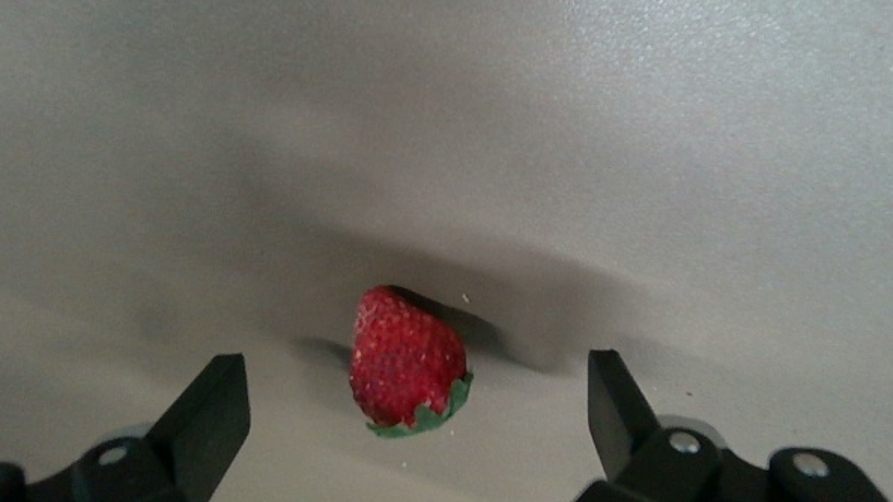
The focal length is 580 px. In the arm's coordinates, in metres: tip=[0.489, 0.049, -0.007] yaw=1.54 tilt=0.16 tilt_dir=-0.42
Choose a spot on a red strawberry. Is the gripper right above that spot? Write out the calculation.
Red strawberry: pixel (408, 376)
Where the gripper would land: (420, 385)
Error right in the image ≈ 0.000 m
Error up in the image ≈ 0.020 m
Image right, in the arm's axes = (cos(yaw), sin(yaw)) = (cos(1.54), sin(1.54)) = (0.031, 1.000)
Image up, in the arm's axes = (-sin(yaw), cos(yaw)) = (-1.000, 0.031)
Move = error right * image right + error up * image up = 0.000 * (0.031, 1.000) + 0.020 * (-1.000, 0.031) = (-0.020, 0.001) m
Target = tip + move = (0.489, 0.049) + (-0.020, 0.001) = (0.469, 0.050) m
Distance to move = sqrt((-0.020)^2 + 0.001^2) = 0.02002 m
Lined up (within 0.02 m)? 0.02002 >= 0.02, so no
